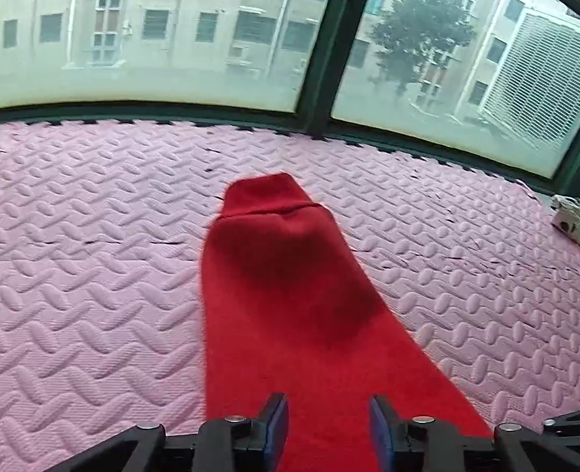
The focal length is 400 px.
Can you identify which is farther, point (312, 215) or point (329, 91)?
point (329, 91)

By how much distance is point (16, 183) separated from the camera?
1.180ft

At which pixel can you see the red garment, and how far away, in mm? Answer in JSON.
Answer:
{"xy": [295, 315], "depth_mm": 251}

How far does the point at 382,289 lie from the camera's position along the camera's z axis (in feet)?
1.091

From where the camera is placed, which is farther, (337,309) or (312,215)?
(312,215)

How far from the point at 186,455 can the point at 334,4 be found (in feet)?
1.921

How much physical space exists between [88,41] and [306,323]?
21.18 inches

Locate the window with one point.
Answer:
(140, 20)

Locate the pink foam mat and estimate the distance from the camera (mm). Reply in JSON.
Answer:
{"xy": [49, 262], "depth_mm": 282}

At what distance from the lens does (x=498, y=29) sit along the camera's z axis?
57.0cm

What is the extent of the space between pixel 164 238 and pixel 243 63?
36.3 cm

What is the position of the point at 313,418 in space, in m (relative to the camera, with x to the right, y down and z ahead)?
(0.011, 0.098, 0.200)

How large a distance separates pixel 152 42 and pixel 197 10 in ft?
0.262

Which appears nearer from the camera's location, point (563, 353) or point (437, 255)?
point (563, 353)

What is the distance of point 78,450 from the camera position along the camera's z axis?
169 millimetres

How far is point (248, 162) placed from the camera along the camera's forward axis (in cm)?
48.0

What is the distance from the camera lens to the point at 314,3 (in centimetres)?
52.7

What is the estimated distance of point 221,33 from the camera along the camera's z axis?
1.764ft

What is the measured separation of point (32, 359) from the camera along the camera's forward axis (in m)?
0.208

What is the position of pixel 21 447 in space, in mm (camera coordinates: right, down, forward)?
(-153, 105, 160)
